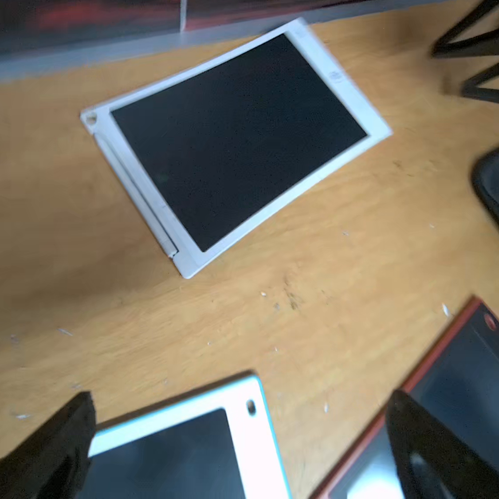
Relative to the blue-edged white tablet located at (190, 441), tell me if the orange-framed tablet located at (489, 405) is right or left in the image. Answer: right
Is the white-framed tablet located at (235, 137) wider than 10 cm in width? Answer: Yep
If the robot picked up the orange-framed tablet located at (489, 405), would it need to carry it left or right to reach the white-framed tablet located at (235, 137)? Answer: left
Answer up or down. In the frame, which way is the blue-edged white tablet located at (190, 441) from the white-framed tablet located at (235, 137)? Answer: down
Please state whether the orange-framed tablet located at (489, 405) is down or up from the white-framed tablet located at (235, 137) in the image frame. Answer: down
